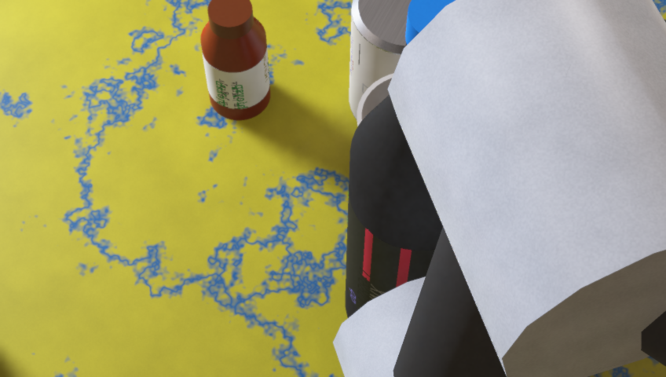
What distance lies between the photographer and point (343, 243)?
761 mm

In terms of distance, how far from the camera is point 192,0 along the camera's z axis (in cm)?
86.9

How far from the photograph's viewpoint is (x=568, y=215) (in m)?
0.28

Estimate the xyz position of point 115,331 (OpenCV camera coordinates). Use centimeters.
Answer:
(-14.3, 9.4, 72.7)

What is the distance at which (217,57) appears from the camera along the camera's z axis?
0.75 meters

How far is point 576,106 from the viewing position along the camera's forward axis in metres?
0.29

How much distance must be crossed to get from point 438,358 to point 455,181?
10.8 centimetres

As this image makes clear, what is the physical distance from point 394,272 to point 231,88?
8.84 inches

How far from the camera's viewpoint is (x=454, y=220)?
0.32 m

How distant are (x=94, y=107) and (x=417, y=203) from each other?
348mm

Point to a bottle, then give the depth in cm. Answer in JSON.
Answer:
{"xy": [236, 60], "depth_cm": 75.1}

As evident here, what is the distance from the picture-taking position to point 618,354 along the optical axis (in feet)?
1.09

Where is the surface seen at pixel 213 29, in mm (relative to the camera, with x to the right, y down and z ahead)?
(-80, -107, 741)

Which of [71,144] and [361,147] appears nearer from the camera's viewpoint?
[361,147]

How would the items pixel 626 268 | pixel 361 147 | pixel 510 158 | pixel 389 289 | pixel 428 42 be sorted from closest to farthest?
pixel 626 268 < pixel 510 158 < pixel 428 42 < pixel 361 147 < pixel 389 289

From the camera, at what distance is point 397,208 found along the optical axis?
558 mm

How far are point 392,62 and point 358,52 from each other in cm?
3.0

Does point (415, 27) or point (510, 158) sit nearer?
point (510, 158)
